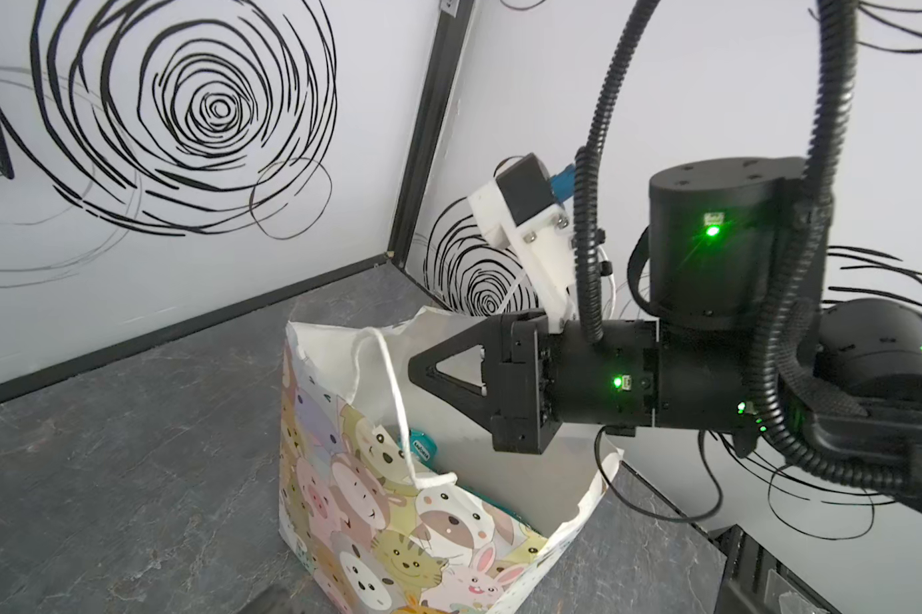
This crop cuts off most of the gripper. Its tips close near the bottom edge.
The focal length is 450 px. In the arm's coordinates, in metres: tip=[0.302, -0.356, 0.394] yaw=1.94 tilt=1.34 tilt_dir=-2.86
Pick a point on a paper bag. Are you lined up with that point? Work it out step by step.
Paper bag: at (411, 543)
Going straight down, the gripper lands: below the picture
Gap right in the picture ≈ 0.004 m
Gap up in the picture ≈ 0.091 m
Picture right, in the arm's axes = (cos(yaw), sin(yaw)) = (cos(1.94), sin(1.94)) = (-0.361, 0.933)
Picture up, in the arm's axes = (-sin(yaw), cos(yaw)) = (-0.933, -0.361)
Move = gap right * picture right + gap up * picture up = 0.004 * (-0.361, 0.933) + 0.091 * (-0.933, -0.361) = (-0.086, -0.029) m
Target = tip + move = (0.302, -0.356) + (-0.086, -0.029) = (0.216, -0.385) m
Length of the move = sqrt((-0.086)^2 + (-0.029)^2) = 0.091 m
Lined up (within 0.02 m)? 0.091 >= 0.02, so no
